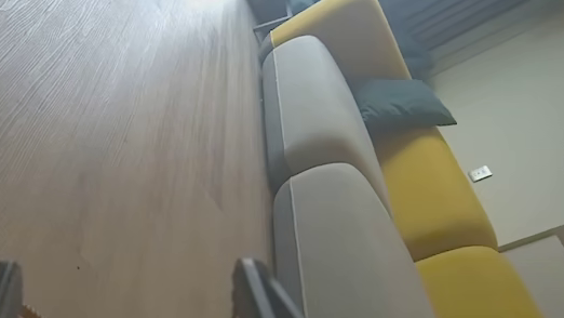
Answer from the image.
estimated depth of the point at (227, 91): 82.6 inches
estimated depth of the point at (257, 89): 101.6 inches
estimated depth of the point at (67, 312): 28.5 inches
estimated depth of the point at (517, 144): 112.5 inches
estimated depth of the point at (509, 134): 115.4 inches
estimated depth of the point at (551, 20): 138.4 inches
